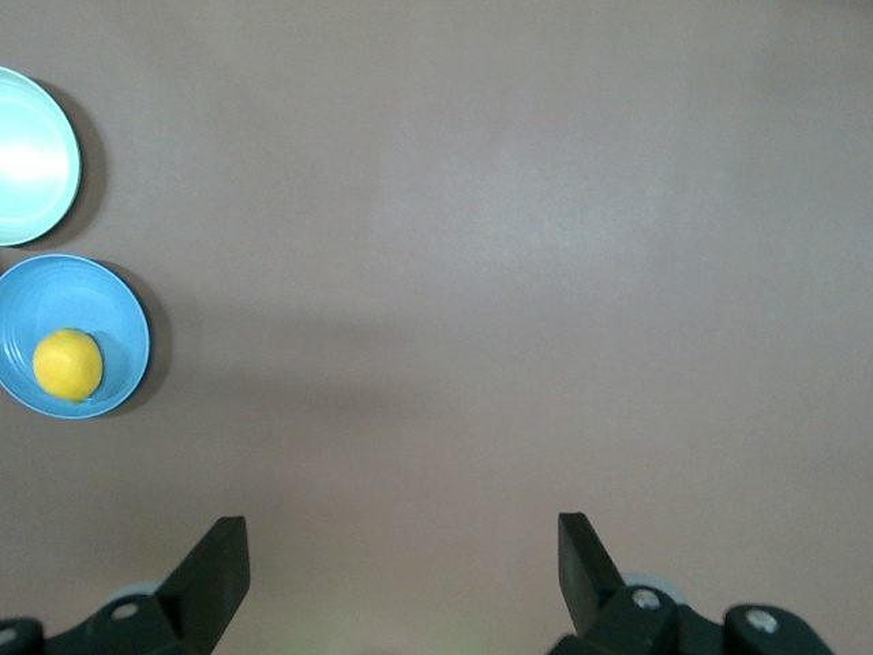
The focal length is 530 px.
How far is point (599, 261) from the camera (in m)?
0.634
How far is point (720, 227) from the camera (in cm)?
62.7
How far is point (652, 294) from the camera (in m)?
0.638
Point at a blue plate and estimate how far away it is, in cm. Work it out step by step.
Position in the image: (49, 292)
Edge pixels: (75, 257), (75, 418)
Size in the image = 418 - 257 = 161 px
Actual size ~ 19.8 cm
Distance = focal length * actual size / size in the image = 530 * 19.8 / 161 = 65.2 cm
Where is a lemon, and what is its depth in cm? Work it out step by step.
Position in the image: (68, 362)
Edge pixels: (67, 329), (67, 400)
Size in the image = 400 - 329 = 71 px
Actual size ~ 8.3 cm
Distance = focal length * actual size / size in the image = 530 * 8.3 / 71 = 62.0 cm
